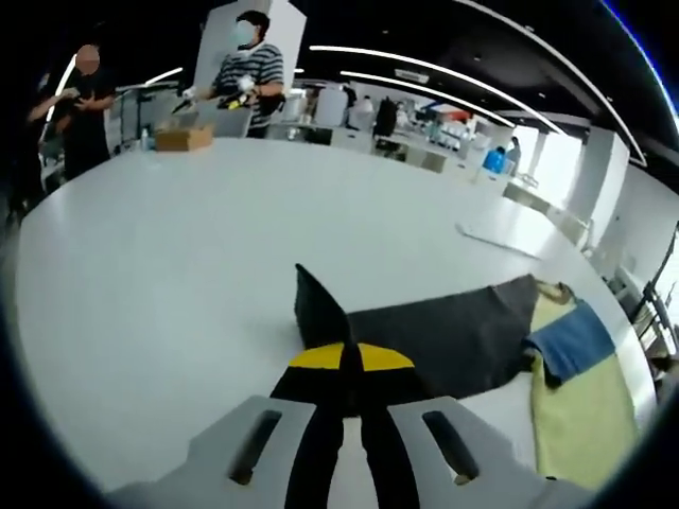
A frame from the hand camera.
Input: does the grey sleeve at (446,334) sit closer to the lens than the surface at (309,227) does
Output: yes
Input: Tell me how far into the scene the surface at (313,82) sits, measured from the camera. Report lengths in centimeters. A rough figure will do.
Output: around 448 centimeters
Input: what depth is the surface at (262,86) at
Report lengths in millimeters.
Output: around 932 millimeters
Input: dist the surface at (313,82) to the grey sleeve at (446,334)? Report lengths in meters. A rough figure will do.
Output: around 6.16 meters
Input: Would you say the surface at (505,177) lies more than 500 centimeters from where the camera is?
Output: no
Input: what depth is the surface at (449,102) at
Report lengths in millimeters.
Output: around 4632 millimeters
